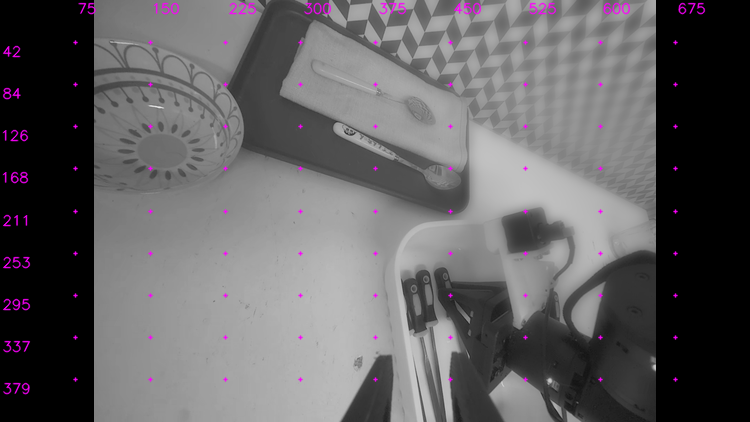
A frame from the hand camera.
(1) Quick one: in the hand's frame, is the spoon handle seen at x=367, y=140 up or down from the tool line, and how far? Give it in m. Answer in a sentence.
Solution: Jog 0.035 m up.
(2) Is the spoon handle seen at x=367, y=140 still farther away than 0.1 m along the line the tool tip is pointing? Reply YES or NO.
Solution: YES
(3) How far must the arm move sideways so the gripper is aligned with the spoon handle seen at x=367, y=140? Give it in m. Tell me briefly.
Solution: From here, 0.050 m to the left.
